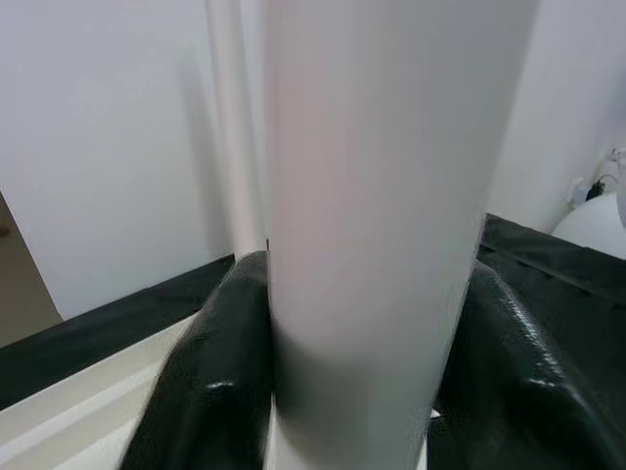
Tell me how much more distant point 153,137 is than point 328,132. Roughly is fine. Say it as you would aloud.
Three hundred seventy-four millimetres.
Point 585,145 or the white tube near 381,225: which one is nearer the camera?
The white tube near 381,225.
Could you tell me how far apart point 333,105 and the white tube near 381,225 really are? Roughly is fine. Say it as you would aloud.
Eighteen millimetres.
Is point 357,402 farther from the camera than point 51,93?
No.
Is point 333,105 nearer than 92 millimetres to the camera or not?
Yes.
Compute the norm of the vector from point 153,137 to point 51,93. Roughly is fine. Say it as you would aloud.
Ninety-six millimetres.
